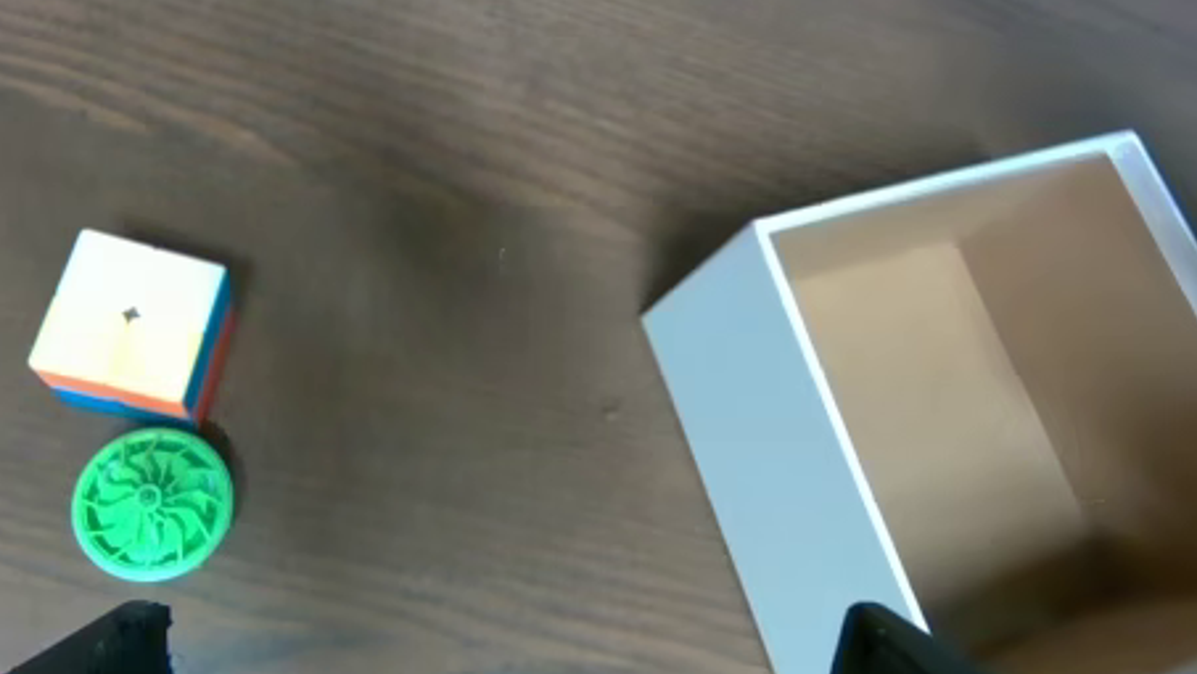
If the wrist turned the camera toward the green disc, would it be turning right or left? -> left
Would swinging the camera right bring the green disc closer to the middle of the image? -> no
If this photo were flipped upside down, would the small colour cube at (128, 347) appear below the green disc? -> yes
